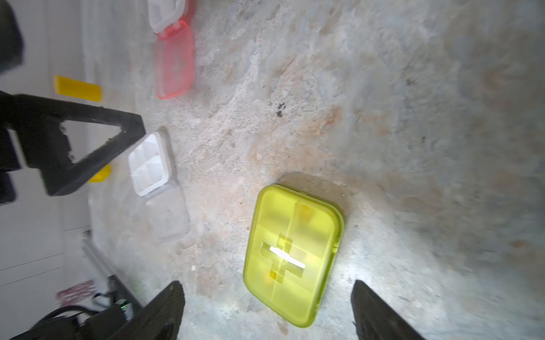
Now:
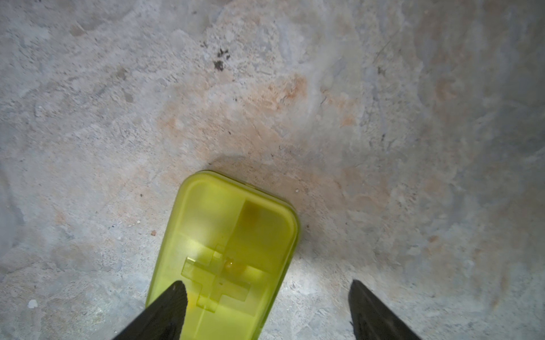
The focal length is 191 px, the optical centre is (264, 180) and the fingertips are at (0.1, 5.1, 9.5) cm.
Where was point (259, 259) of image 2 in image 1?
[312, 248]
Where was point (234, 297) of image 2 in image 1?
[294, 273]
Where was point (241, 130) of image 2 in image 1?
[297, 153]
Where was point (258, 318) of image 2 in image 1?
[314, 294]
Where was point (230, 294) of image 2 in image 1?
[290, 270]
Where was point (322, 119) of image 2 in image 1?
[358, 134]
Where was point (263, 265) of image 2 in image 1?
[315, 252]
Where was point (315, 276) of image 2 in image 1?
[370, 273]
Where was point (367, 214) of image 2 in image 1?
[418, 214]
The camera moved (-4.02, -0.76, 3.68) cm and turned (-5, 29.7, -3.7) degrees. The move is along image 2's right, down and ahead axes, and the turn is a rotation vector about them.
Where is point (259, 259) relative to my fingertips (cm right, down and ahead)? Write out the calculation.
In image 1: (312, 248)
Lens distortion: small
Corrected for the turn = (312, 248) rotated by (5, -29.7, 3.7) degrees = (207, 230)
Shift in x = 207 - 259 = -52 px
Pixels from centre = 207 - 264 = -57 px
Depth = (focal length * move right - pixels from centre * move ahead) / shift = (191 * (-4.02) - (-57) * 3.68) / (-52) = (-767.82 - (-209.76)) / (-52) = -558.06 / (-52) = 10.7 cm
Right of the camera: about -0.2 cm
Down from the camera: about 4.2 cm
From the fingertips = (right, down, depth) - fingertips = (-0.2, 4.2, 10.7) - (0.1, 5.1, 9.5) = (-0.3, -0.9, 1.2) cm
Between the fingers? maybe
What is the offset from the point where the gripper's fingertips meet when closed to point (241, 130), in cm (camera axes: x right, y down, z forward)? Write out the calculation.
In image 1: (297, 153)
Lens distortion: small
Corrected for the turn = (297, 153) rotated by (5, -29.7, 3.7) degrees = (197, 133)
Shift in x = 197 - 241 = -44 px
Pixels from centre = 197 - 264 = -67 px
Depth = (focal length * move right - pixels from centre * move ahead) / shift = (191 * (-4.02) - (-67) * 3.68) / (-44) = (-767.82 - (-246.56)) / (-44) = -521.26 / (-44) = 11.8 cm
Right of the camera: about -1.4 cm
Down from the camera: about -2.8 cm
From the fingertips = (right, down, depth) - fingertips = (-1.4, -2.8, 11.8) - (0.1, 5.1, 9.5) = (-1.5, -7.9, 2.3) cm
Between the fingers? no
